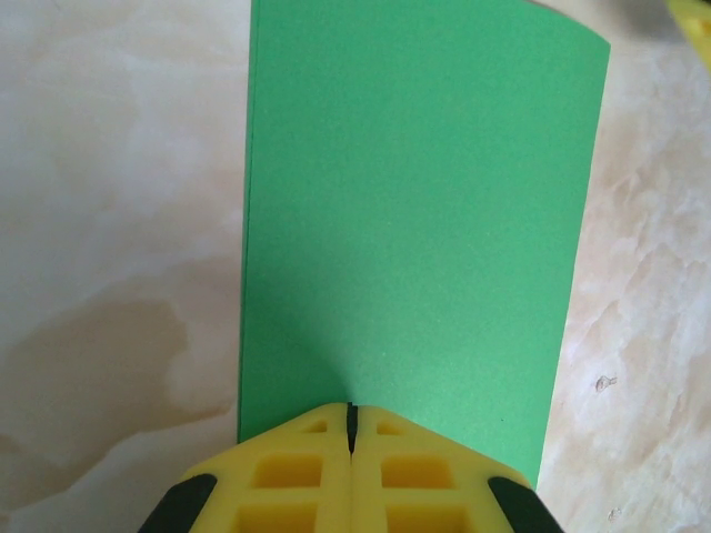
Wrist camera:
### I'd like the distance from the camera to the spot at column 163, row 481.
A: 0.363 m B: 0.076 m C: 0.216 m D: 0.128 m
B: 0.076 m

### Report the depth value at the spot at column 439, row 122.
A: 0.023 m B: 0.046 m C: 0.092 m
C: 0.092 m

### Next, the distance between the spot at column 439, row 122 and the spot at column 700, row 240.
A: 0.038 m B: 0.076 m C: 0.152 m
C: 0.152 m

### Estimate how far from the lens the spot at column 218, row 107 is.
A: 0.069 m B: 0.007 m C: 0.031 m D: 0.014 m
A: 0.069 m

### how much deeper in the frame is the spot at column 700, row 240 than the spot at column 20, row 508
A: 0.192 m B: 0.111 m
B: 0.111 m

### If I drew a straight line from the spot at column 17, row 342 to the spot at column 218, row 107, how long would it be?
A: 0.434 m B: 0.045 m C: 0.096 m D: 0.205 m
B: 0.045 m

